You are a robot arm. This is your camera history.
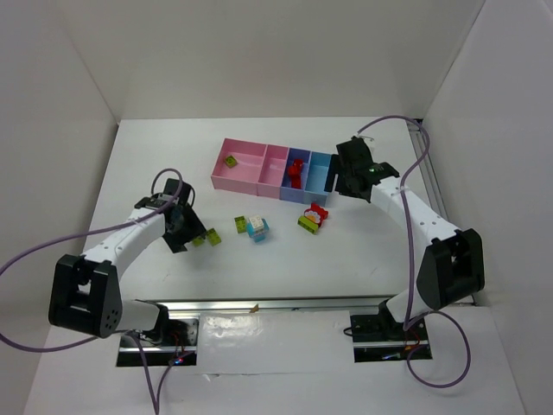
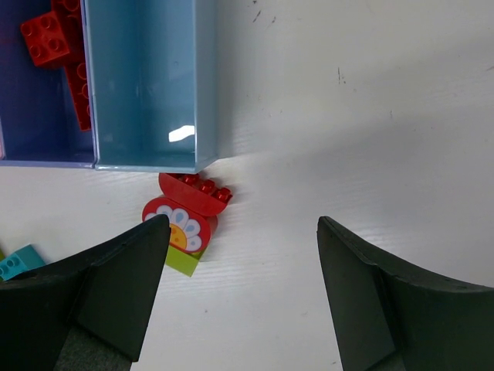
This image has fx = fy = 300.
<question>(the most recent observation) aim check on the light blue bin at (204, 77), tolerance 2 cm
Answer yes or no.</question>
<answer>No</answer>
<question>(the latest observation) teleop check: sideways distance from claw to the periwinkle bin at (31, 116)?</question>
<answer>Estimate: 17.5 cm left.</answer>
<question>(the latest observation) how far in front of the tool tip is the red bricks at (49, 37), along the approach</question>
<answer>Estimated 14.7 cm.</answer>
